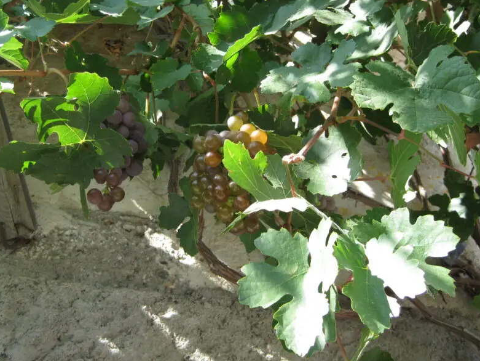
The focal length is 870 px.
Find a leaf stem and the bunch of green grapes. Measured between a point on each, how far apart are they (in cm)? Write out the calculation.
Leaf stem: at (404, 138), depth ≈ 103.6 cm
Bunch of green grapes: at (219, 177), depth ≈ 102.9 cm
Difference in the image plane ≈ 22.6 cm
Depth difference = 103.6 - 102.9 = 0.7 cm
Total distance = √(difference in the image plane² + depth difference²) = √(22.6² + 0.7²) = 22.6 cm
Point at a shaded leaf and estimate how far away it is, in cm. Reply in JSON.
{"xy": [292, 284], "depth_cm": 87.9}
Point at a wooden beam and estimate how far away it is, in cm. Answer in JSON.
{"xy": [0, 183], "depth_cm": 135.7}
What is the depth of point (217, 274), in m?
1.38
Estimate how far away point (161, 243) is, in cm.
142.9
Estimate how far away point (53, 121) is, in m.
1.03
